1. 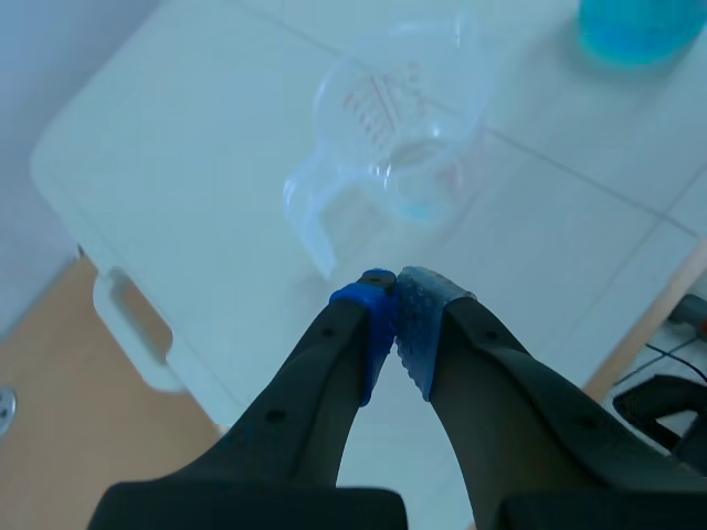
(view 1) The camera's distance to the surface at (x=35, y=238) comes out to 25.8 inches.
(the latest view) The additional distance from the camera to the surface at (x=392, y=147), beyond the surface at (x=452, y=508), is 3.2 inches.
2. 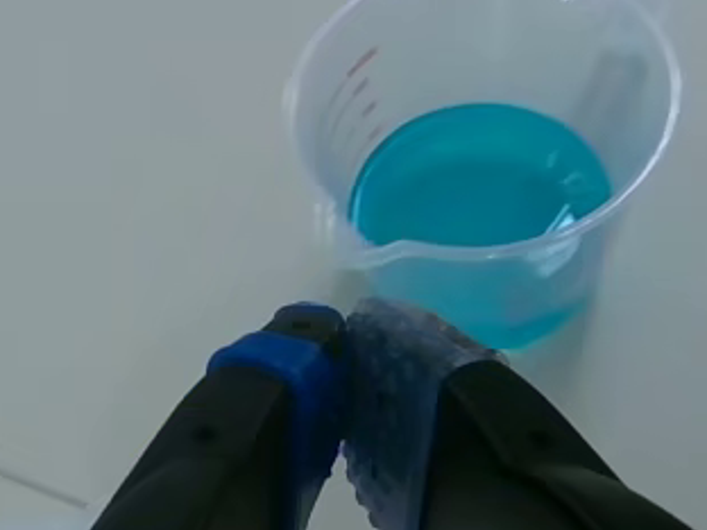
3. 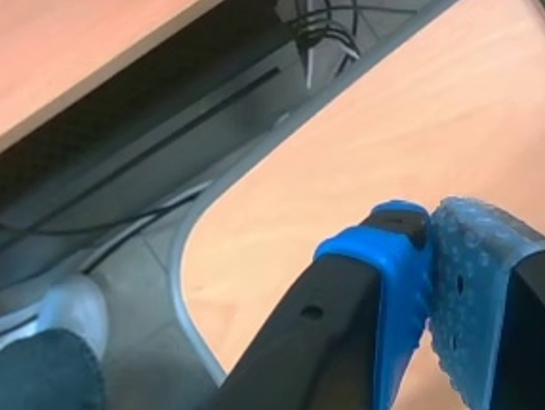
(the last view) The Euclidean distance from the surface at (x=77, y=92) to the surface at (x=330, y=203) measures 5.9 inches.
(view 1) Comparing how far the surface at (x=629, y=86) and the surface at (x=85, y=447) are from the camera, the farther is the surface at (x=85, y=447).
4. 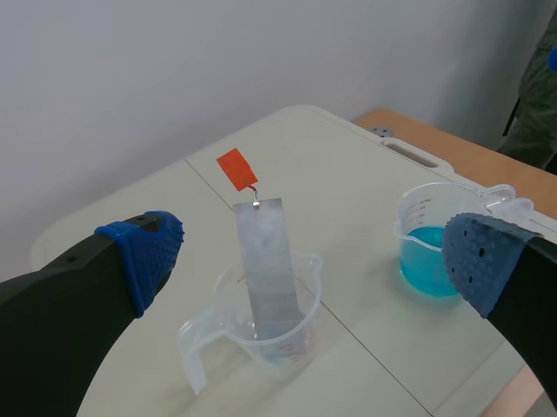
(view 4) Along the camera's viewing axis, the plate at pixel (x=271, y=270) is 12.4 inches out.
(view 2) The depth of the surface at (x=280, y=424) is 4.0 inches.
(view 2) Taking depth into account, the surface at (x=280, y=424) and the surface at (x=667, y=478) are 7.7 inches apart.
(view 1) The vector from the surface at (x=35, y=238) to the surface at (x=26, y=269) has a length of 2.3 inches.
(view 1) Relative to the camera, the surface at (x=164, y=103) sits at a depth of 16.7 inches.
